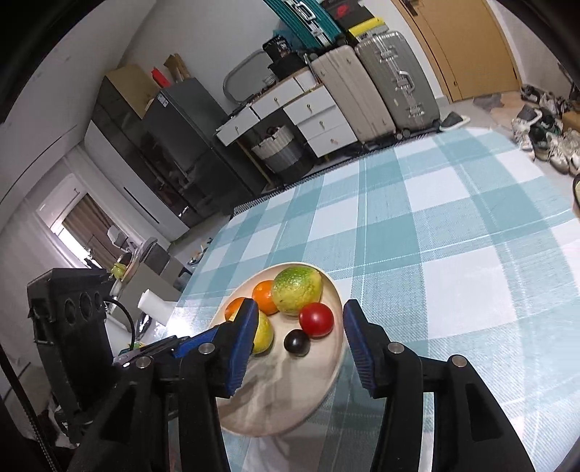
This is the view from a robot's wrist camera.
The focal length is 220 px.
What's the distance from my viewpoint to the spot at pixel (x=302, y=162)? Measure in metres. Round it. 1.7
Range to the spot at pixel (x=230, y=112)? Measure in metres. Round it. 1.9
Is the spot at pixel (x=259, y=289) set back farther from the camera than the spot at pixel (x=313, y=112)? nope
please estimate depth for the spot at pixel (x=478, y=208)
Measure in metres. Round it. 0.2
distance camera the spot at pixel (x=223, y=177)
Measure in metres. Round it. 1.9
